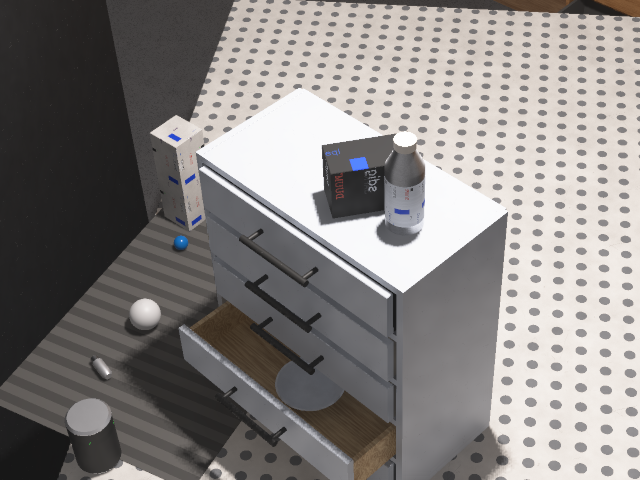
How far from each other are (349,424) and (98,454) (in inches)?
15.98

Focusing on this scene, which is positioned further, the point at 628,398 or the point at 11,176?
the point at 11,176

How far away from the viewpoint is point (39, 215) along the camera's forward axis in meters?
2.720

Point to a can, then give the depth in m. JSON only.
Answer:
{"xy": [93, 435], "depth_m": 1.898}

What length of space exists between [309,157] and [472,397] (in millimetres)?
464

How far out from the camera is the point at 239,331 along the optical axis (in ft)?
6.671

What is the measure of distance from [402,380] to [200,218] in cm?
80.9

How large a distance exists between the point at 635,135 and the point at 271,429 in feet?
3.625

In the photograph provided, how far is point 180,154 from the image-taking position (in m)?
2.244

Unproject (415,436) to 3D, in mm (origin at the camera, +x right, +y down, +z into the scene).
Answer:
(143, 294, 1815)

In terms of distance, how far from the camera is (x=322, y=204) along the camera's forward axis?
169.8 cm

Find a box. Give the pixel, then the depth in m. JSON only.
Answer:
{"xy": [179, 171], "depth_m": 2.265}

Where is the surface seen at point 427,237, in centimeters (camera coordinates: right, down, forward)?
(14.6, -0.3, 164.1)

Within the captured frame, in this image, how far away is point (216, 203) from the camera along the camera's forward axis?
180.3cm

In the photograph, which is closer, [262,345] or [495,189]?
[262,345]

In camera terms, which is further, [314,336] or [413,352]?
[314,336]

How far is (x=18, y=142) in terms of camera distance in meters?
2.569

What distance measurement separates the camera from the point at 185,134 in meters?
2.251

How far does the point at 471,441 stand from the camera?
1983 millimetres
